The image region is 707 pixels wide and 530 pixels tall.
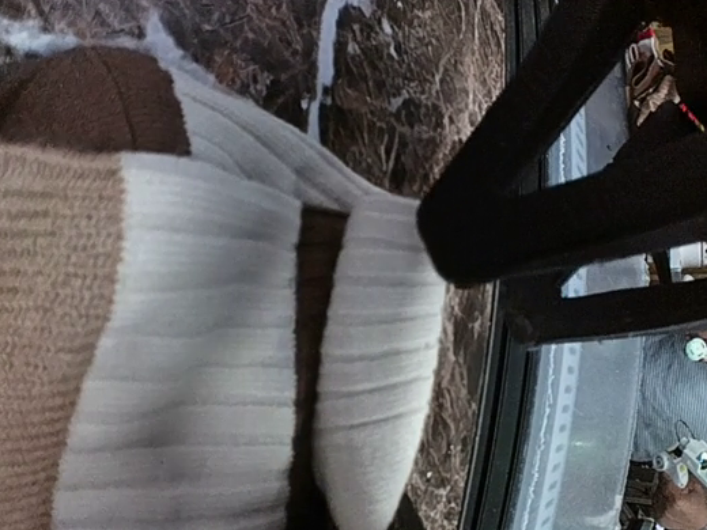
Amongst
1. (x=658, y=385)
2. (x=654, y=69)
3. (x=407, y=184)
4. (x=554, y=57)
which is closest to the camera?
(x=554, y=57)

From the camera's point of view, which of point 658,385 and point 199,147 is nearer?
point 199,147

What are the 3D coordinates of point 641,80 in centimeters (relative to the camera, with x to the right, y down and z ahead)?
(36.5, -23.4, 48.4)

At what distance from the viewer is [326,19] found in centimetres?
10.1

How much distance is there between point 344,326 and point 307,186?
0.093 feet

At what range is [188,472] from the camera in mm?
65

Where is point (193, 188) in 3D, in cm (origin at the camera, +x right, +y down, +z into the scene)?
(-2.4, -1.1, 6.7)

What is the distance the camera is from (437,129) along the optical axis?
5.40 inches

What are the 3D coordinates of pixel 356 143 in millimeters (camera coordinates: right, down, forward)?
(1, -29, 109)

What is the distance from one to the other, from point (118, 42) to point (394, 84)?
0.08 meters

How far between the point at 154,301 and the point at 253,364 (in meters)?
0.02

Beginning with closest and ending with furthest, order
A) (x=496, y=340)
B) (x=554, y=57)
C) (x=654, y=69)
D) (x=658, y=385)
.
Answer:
(x=554, y=57) < (x=496, y=340) < (x=654, y=69) < (x=658, y=385)

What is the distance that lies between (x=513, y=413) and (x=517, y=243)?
0.454 feet

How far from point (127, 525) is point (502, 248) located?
70 millimetres

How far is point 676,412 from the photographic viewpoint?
741mm

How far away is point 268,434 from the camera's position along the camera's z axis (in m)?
0.07

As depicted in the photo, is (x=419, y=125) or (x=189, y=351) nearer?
(x=189, y=351)

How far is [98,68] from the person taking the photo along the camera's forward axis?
0.183 feet

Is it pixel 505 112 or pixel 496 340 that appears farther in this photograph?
pixel 496 340

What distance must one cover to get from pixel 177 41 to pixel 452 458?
0.460 ft

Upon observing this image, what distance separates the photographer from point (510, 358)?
0.18 m

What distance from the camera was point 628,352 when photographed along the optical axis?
0.42 m

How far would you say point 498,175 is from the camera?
70 millimetres
